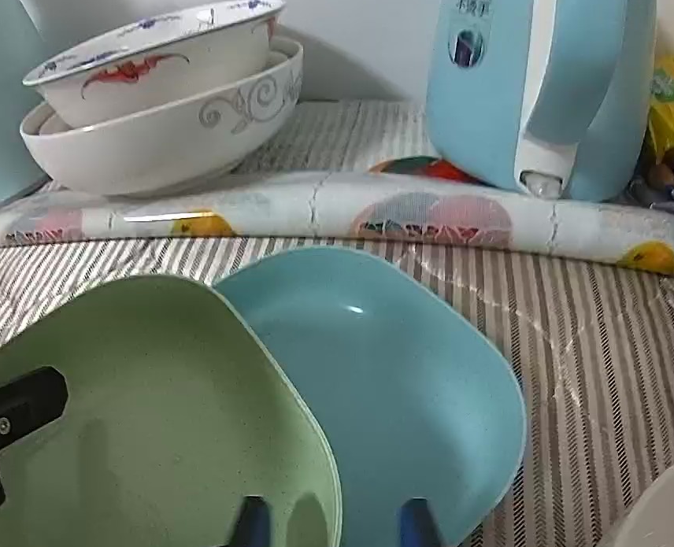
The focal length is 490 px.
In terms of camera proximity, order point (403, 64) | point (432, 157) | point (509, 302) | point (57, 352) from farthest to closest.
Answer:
point (403, 64) → point (432, 157) → point (509, 302) → point (57, 352)

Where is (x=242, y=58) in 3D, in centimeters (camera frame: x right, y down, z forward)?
(-5.4, -13.0, 26.4)

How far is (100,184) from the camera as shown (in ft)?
0.853

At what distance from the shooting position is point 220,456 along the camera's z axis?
13.2 centimetres

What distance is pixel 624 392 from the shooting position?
0.609 ft

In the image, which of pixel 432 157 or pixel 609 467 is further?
pixel 432 157

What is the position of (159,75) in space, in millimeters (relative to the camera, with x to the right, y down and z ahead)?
(-93, -112, 236)

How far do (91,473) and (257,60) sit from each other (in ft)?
0.803

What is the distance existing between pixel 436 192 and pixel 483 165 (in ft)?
0.170

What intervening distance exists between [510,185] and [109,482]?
0.248m

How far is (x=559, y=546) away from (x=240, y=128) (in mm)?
252

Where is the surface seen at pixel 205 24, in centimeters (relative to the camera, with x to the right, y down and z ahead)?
(-10.4, -21.0, 35.2)

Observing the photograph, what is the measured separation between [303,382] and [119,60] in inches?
7.51

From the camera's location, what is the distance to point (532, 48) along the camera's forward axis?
0.214m

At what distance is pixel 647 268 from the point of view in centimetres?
22.9

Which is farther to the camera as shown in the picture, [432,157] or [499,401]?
[432,157]

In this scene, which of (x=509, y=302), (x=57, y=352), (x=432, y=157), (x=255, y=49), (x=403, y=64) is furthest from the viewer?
(x=403, y=64)

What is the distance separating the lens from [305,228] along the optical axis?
9.98 inches

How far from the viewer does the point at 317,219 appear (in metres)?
0.250

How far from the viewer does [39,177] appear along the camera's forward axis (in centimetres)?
35.2

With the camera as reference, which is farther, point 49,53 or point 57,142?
point 49,53

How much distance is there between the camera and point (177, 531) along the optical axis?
0.123 meters

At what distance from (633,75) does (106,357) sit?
0.290 metres
